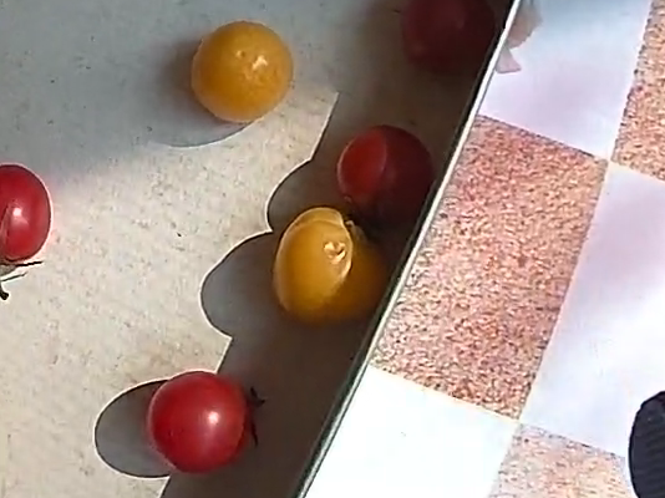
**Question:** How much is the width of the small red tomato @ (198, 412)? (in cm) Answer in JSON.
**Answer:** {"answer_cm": 2.2}

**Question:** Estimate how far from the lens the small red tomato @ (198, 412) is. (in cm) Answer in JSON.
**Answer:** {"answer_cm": 15.7}

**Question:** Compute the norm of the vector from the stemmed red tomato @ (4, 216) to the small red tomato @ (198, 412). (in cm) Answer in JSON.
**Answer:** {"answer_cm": 6.4}

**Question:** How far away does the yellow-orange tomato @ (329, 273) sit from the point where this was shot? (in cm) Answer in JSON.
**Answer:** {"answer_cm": 15.6}

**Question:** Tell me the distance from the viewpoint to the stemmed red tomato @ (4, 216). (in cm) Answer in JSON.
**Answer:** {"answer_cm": 17.0}

